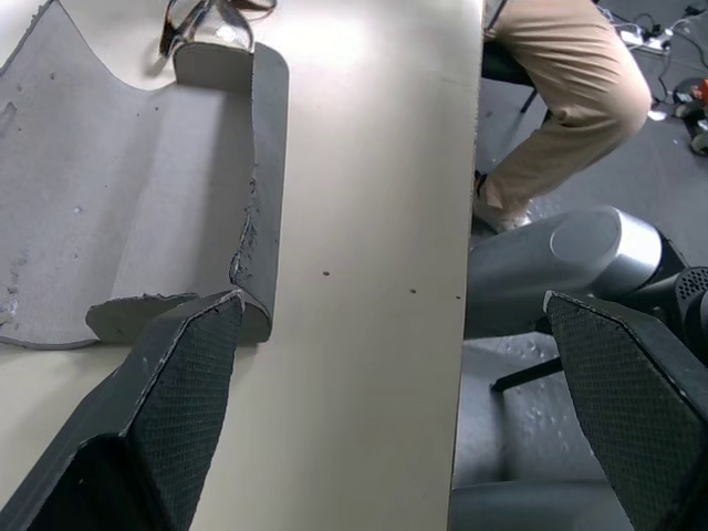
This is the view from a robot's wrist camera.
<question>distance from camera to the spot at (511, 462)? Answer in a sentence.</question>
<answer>I'd say 828mm.</answer>
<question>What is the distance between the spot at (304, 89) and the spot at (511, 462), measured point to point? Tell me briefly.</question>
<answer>About 817mm, straight-line.</answer>
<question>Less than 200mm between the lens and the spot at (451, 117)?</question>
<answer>no</answer>
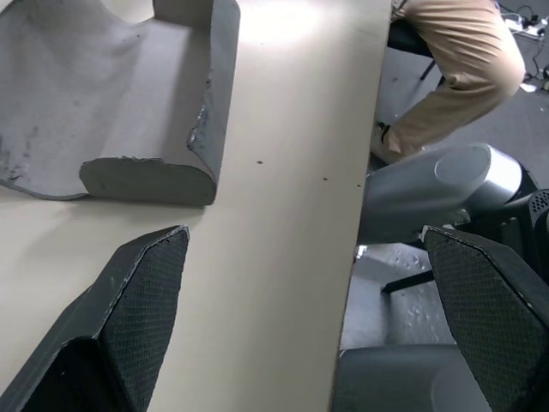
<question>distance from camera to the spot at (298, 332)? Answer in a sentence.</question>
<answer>I'd say 139mm.</answer>
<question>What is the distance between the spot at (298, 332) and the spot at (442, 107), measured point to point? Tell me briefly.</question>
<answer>About 960mm, straight-line.</answer>
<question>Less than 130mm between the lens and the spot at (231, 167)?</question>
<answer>no</answer>
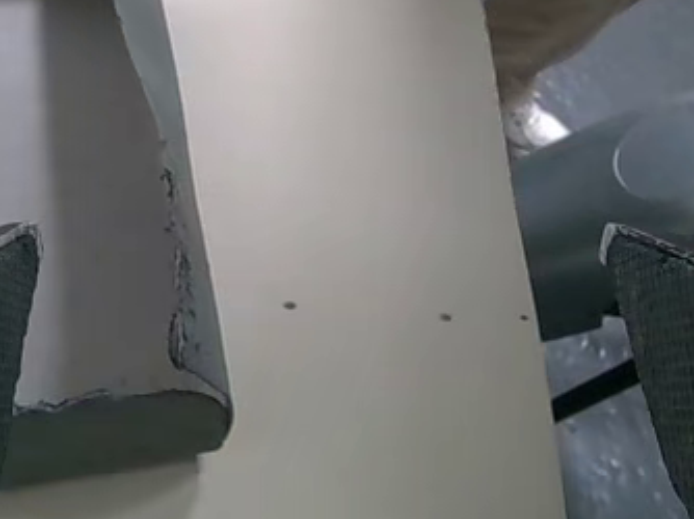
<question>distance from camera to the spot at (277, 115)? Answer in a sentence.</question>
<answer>I'd say 230mm.</answer>
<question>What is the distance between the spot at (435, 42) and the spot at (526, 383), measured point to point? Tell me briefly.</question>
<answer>About 115mm, straight-line.</answer>
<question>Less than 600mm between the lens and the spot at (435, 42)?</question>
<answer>yes</answer>
